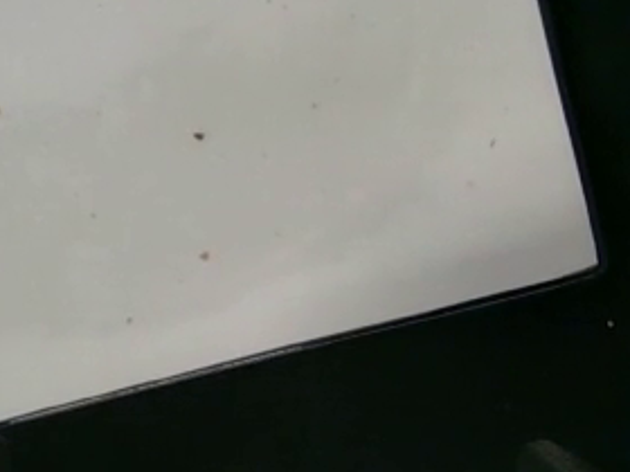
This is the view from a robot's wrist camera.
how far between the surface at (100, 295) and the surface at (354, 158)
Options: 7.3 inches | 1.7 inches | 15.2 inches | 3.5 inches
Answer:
3.5 inches
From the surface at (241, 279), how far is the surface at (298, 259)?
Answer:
0.7 inches
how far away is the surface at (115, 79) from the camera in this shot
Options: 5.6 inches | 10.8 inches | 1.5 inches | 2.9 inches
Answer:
10.8 inches
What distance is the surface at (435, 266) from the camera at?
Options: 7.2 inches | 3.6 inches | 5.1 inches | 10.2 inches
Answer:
10.2 inches
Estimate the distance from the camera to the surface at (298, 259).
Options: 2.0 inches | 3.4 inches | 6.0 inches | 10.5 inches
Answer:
10.5 inches
